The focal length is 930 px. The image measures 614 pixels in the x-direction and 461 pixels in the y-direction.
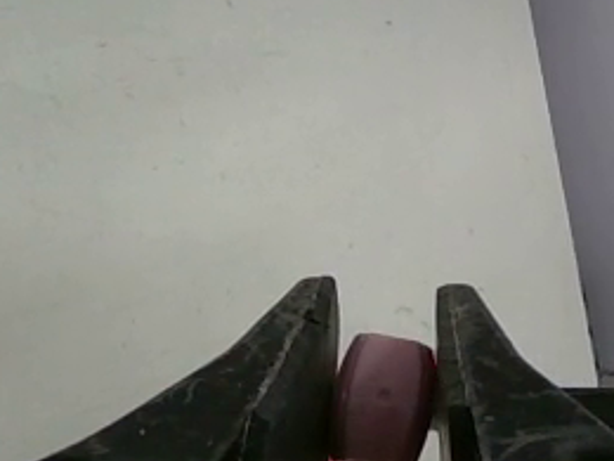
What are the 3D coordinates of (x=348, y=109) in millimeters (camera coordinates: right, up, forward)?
(23, 63, 488)

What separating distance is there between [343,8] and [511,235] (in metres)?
0.209

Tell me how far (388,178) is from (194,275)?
15.3 centimetres

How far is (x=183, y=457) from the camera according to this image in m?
0.081

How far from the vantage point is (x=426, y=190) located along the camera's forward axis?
53.9 cm

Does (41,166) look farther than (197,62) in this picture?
No

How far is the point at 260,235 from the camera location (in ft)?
1.410

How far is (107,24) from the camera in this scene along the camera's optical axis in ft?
1.220

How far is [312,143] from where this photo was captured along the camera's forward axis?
462mm

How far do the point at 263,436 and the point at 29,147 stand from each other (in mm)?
275

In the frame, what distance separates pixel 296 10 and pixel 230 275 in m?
0.140

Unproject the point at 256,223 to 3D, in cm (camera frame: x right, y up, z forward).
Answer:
(-2.2, 0.3, 42.7)

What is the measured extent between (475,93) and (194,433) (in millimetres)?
534

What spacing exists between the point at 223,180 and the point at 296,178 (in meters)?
0.050

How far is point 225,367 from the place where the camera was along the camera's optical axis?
0.352 ft

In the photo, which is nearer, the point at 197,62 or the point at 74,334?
the point at 74,334

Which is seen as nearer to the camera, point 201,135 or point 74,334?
point 74,334

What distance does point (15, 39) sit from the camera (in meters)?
0.341

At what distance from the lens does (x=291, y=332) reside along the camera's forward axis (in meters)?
0.119

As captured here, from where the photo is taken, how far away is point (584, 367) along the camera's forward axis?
0.691 m

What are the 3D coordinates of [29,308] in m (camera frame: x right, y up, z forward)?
(-0.095, -0.027, 0.337)
